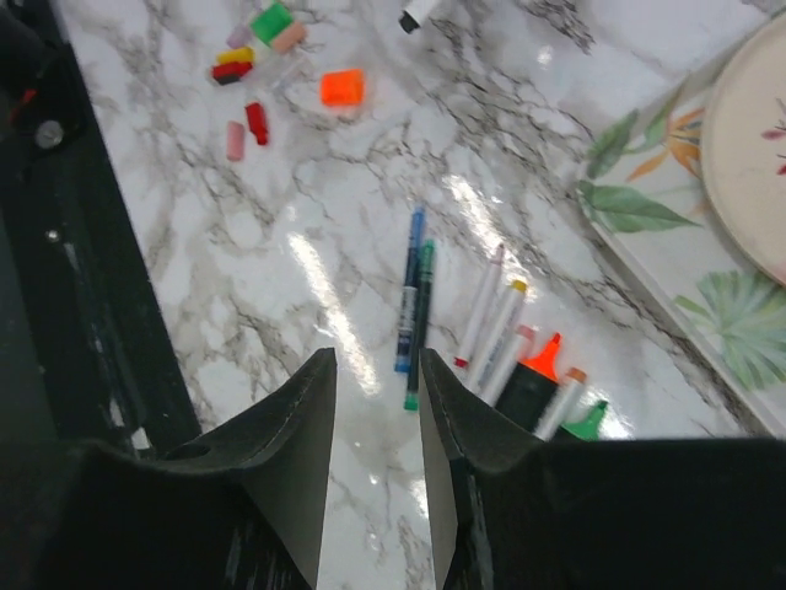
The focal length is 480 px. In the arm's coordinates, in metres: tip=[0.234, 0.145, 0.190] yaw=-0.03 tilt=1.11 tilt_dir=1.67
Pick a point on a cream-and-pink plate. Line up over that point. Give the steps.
Cream-and-pink plate: pixel (743, 134)
Where the gripper would land: (452, 385)
Offset right in the image ≈ 0.184 m
Offset up in the image ≈ 0.144 m
Image right, in the arm's axes = (cos(yaw), sin(yaw)) = (cos(-0.03), sin(-0.03)) = (1.000, -0.030)
Image up, in the arm's axes = (-sin(yaw), cos(yaw)) = (0.030, 1.000)
Move = offset right × image right + offset up × image up = 0.184 × (1.000, -0.030) + 0.144 × (0.030, 1.000) = (0.188, 0.138) m
New position = tip + move = (0.234, 0.145) + (0.188, 0.138) = (0.422, 0.283) m
Length of the move = √(0.188² + 0.138²) = 0.233 m
Lined up to begin with (within 0.02 m)? 0.233 ≥ 0.02, so no
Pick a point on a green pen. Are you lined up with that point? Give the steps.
Green pen: pixel (426, 252)
Where the gripper would land: (452, 385)
Offset right in the image ≈ -0.013 m
Offset up in the image ≈ 0.089 m
Image right, in the arm's axes = (cos(yaw), sin(yaw)) = (cos(-0.03), sin(-0.03)) = (1.000, -0.030)
Image up, in the arm's axes = (-sin(yaw), cos(yaw)) = (0.030, 1.000)
Move = offset right × image right + offset up × image up = -0.013 × (1.000, -0.030) + 0.089 × (0.030, 1.000) = (-0.010, 0.089) m
New position = tip + move = (0.234, 0.145) + (-0.010, 0.089) = (0.224, 0.234) m
Length of the move = √((-0.010)² + 0.089²) = 0.090 m
Lined up (within 0.02 m)? 0.090 ≥ 0.02, so no
